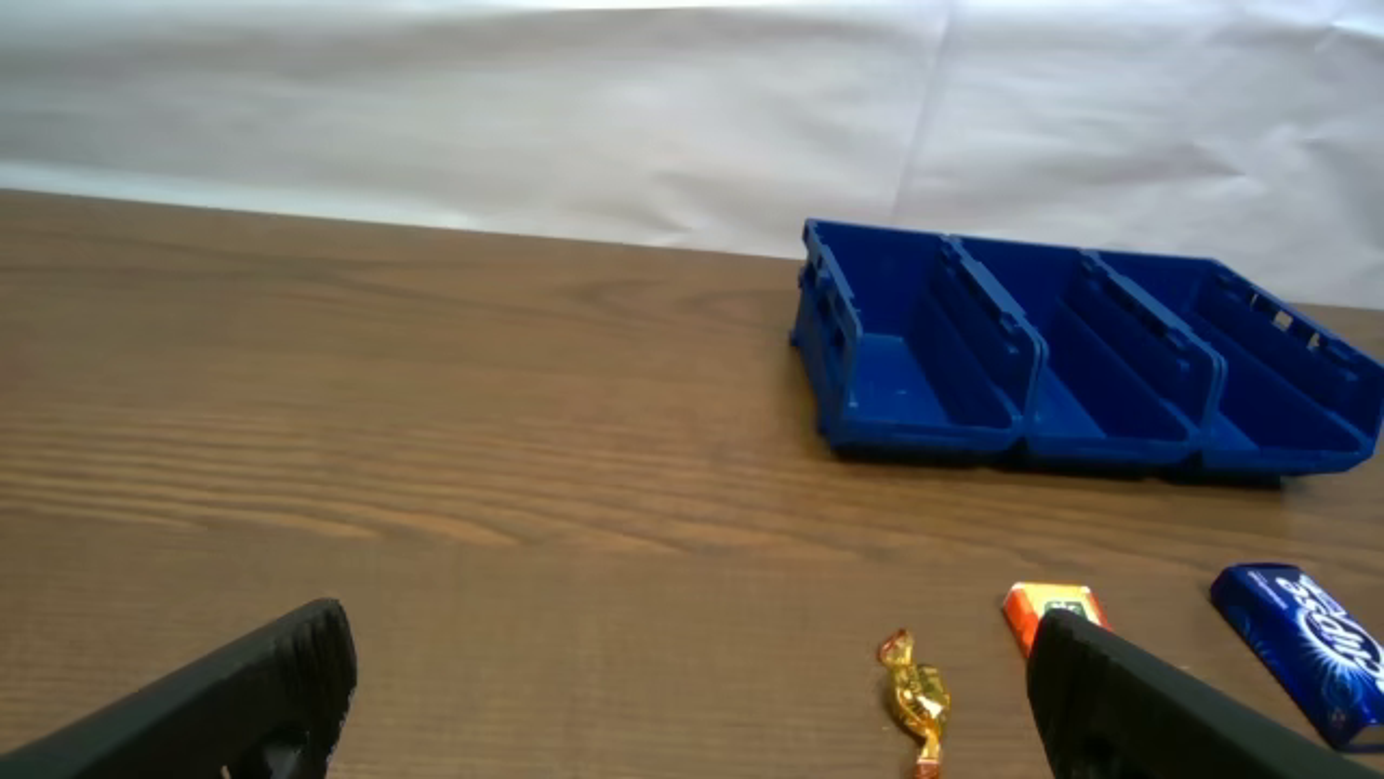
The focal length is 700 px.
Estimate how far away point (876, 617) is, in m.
0.303
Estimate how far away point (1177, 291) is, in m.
0.482
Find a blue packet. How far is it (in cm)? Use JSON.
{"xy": [1302, 641], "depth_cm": 28.4}
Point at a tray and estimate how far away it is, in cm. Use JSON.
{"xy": [920, 429], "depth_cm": 36.9}
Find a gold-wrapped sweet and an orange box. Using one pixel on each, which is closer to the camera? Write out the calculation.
Gold-wrapped sweet: pixel (913, 697), depth: about 26.2 cm
Orange box: pixel (1034, 596), depth: about 30.7 cm
Comparison: 26.2 < 30.7
Closer to the camera: gold-wrapped sweet
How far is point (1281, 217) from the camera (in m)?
0.585
